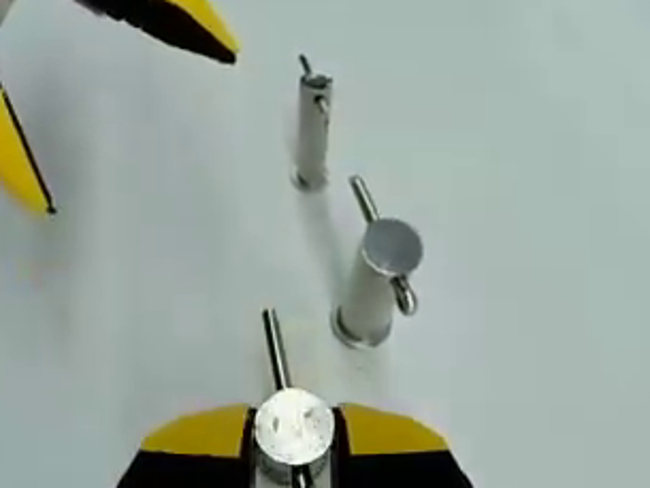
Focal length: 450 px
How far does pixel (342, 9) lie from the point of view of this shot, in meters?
It's roughly 0.315 m from the lens.
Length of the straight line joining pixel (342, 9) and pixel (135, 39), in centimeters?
They're about 16.0 cm apart.
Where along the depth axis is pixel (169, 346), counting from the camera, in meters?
Estimated at 0.176 m.
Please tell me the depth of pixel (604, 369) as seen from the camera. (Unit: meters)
Roughly 0.181 m.
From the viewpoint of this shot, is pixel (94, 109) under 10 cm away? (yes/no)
no
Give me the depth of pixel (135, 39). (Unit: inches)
Roughly 11.2 in from the viewpoint.
